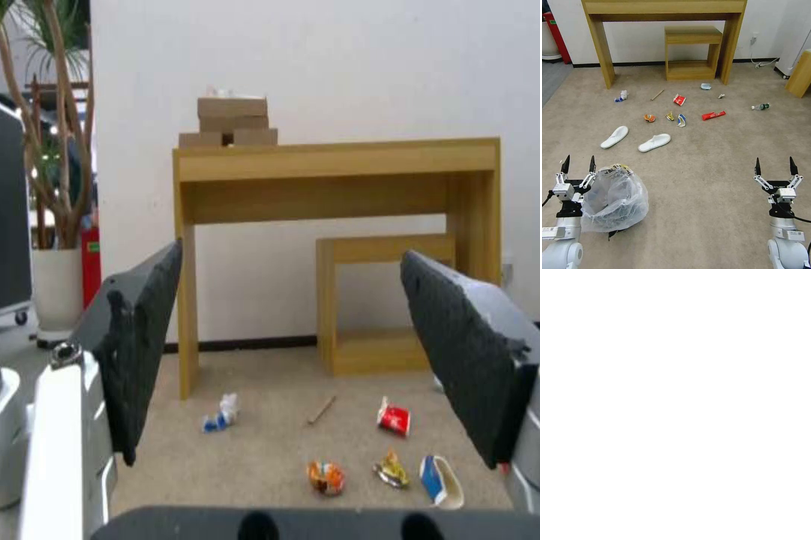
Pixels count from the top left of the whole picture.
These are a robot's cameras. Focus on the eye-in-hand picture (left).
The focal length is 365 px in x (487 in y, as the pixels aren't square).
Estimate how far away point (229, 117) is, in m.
1.483
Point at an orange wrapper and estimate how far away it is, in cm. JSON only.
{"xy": [325, 477], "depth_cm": 89.7}
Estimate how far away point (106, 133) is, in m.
2.003
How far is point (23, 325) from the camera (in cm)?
289.4
